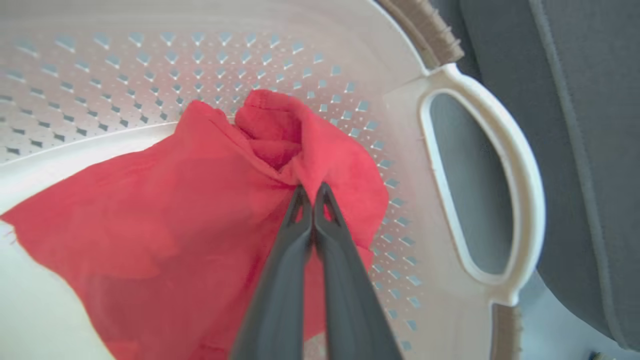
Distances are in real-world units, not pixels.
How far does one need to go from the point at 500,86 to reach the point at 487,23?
0.252 ft

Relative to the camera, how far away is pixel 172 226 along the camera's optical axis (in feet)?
0.503

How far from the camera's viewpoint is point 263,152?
14.6 centimetres

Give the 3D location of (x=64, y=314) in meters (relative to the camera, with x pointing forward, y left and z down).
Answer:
(0.154, 0.173, 0.097)

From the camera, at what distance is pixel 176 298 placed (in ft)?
0.489

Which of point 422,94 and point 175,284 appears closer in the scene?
point 422,94

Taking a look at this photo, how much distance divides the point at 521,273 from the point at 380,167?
0.078m

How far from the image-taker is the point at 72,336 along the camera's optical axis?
0.152 m

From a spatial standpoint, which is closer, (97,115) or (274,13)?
(274,13)

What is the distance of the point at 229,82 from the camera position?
0.507ft

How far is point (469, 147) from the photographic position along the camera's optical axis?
1.190 ft

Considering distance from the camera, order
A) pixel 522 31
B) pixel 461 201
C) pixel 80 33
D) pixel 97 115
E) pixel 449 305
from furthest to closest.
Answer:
pixel 461 201 → pixel 522 31 → pixel 97 115 → pixel 449 305 → pixel 80 33

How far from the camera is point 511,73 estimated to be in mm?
273

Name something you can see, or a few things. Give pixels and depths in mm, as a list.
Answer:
- white handle (520, 165): 87 mm
- basket (125, 60): 116 mm
- red clothing (165, 215): 155 mm

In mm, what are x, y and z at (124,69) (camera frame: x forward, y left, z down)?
(121, 100, -53)

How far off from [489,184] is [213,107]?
1.231 feet

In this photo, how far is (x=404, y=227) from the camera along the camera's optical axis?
0.140m

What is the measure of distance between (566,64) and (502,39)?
0.075 meters
